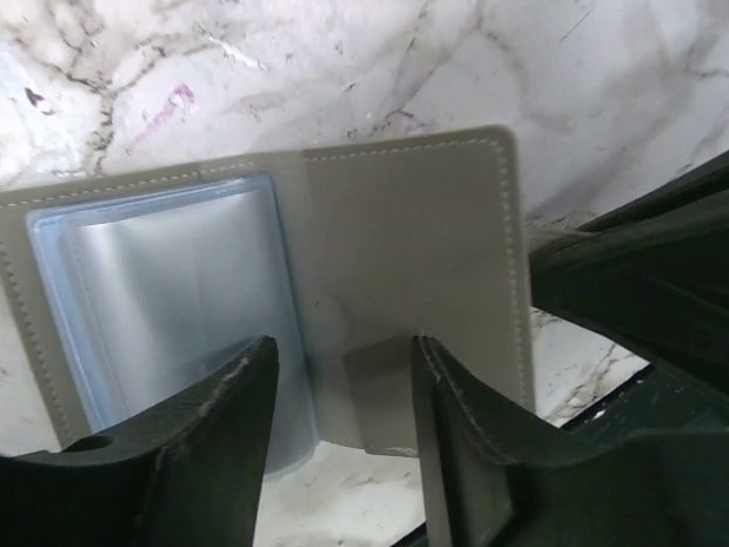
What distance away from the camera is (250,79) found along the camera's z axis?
0.16 m

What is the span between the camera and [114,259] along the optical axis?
5.14 inches

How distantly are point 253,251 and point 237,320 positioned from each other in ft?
0.07

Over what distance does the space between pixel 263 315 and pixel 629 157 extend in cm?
16.4

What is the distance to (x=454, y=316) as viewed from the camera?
14.7cm

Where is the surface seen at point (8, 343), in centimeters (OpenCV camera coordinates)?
(-10.7, 2.1, 15.3)

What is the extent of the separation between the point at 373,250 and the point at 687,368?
0.298 feet

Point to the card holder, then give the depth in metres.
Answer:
(385, 264), 0.149 metres

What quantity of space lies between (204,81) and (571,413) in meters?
0.20

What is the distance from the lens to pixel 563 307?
0.15m

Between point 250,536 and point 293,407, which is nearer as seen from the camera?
point 250,536

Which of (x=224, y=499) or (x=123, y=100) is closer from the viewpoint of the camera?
(x=224, y=499)

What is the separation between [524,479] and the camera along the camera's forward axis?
0.154 feet

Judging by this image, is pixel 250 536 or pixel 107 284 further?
pixel 107 284

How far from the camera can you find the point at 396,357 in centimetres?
16.1

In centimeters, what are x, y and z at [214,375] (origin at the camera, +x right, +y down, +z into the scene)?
(-3.2, 2.2, 10.9)

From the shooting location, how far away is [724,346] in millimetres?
126

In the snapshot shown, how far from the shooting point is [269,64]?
0.16 m
